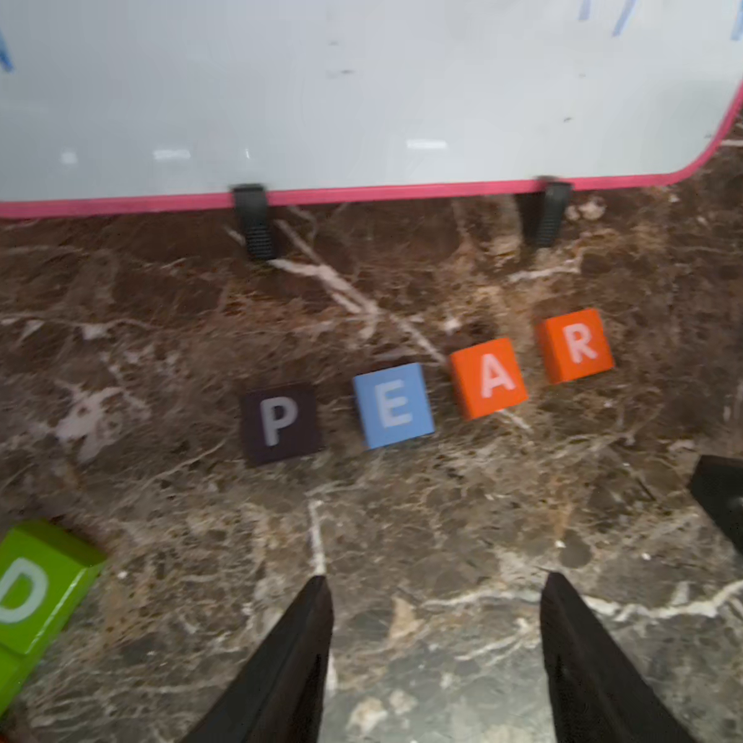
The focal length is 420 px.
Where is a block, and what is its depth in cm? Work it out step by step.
Position in the image: (389, 393)
Opposite edges: (385, 369), (401, 440)
Span in pixels = sqrt((401 - 385)**2 + (440 - 369)**2) = 73 px
Actual span ~ 3.0 cm
Depth = focal length * actual span / span in pixels = 420 * 3.0 / 73 = 17.3 cm
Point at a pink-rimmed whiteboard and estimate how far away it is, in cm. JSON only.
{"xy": [62, 106], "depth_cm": 14.1}
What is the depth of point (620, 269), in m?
0.238
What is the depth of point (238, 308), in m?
0.191
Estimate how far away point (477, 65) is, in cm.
16.8
